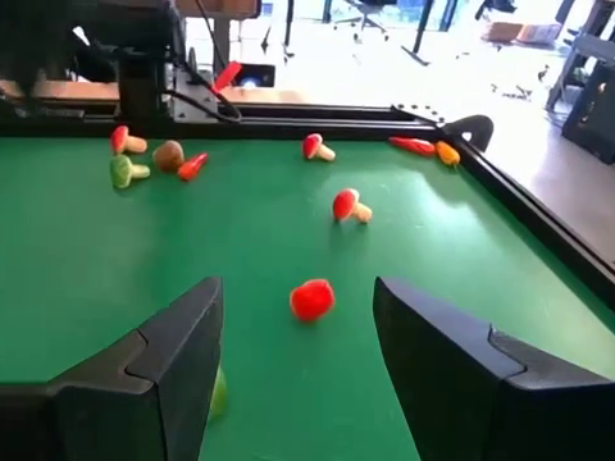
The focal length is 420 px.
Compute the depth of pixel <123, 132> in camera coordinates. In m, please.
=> 0.41 metres
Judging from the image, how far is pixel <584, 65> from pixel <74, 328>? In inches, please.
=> 146 inches
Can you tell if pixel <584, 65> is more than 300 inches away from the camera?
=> No
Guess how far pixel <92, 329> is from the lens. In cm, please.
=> 25 centimetres
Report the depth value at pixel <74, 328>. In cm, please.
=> 24 centimetres
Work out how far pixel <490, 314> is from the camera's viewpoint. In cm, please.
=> 31 centimetres
